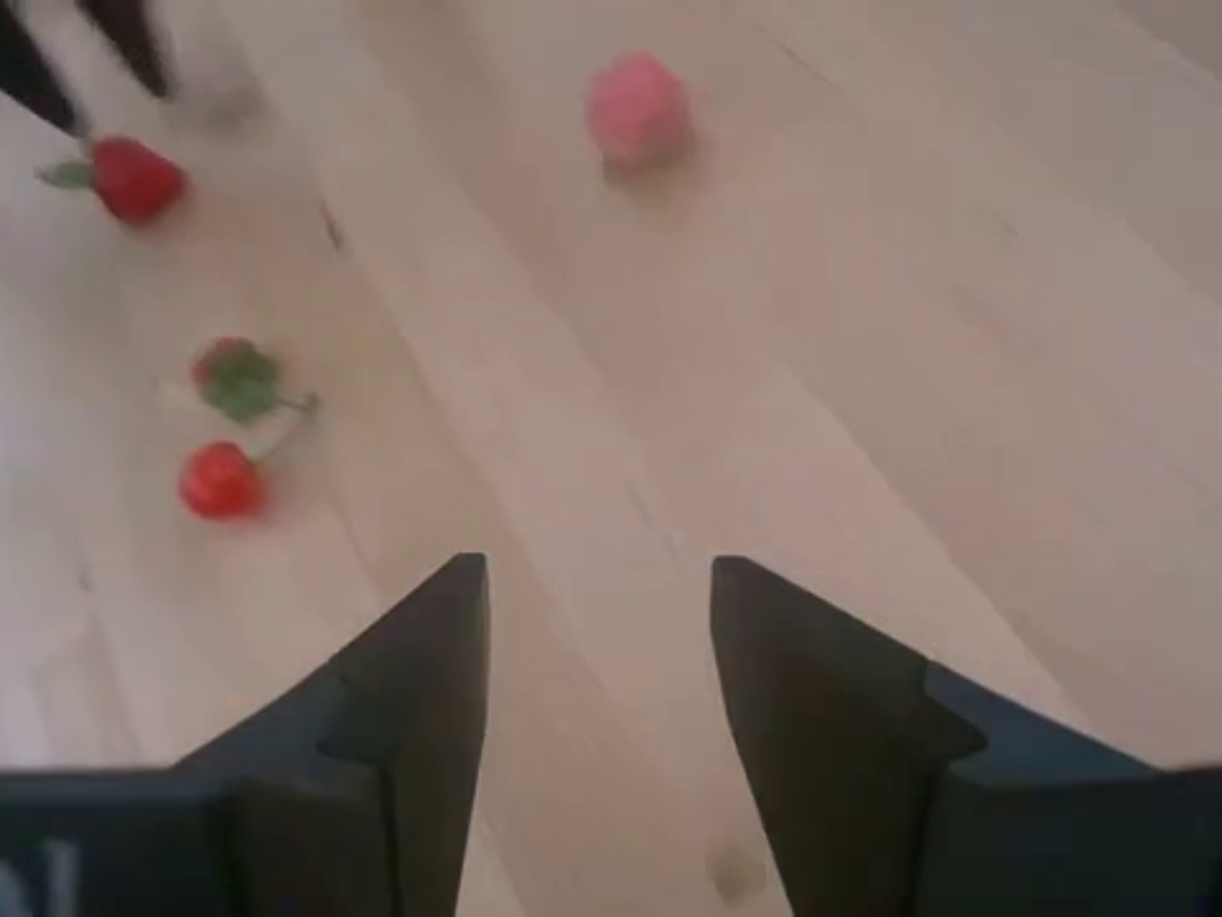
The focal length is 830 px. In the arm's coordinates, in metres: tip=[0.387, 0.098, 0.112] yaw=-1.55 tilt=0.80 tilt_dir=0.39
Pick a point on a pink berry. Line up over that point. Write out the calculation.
Pink berry: pixel (635, 98)
Where the gripper would land: (748, 692)
Offset right in the picture: about -0.015 m
Offset up in the picture: about 0.176 m
Picture right, in the arm's axes = (cos(yaw), sin(yaw)) = (cos(-1.55), sin(-1.55)) = (0.021, -1.000)
Picture up, in the arm's axes = (-sin(yaw), cos(yaw)) = (1.000, 0.021)
Move = offset right * picture right + offset up * picture up = -0.015 * (0.021, -1.000) + 0.176 * (1.000, 0.021) = (0.176, 0.019) m
Goal = tip + move = (0.387, 0.098) + (0.176, 0.019) = (0.563, 0.117) m
Distance to move = sqrt(0.176^2 + 0.019^2) = 0.177 m
Lined up before moving (within 0.02 m)? 0.177 >= 0.02, so no
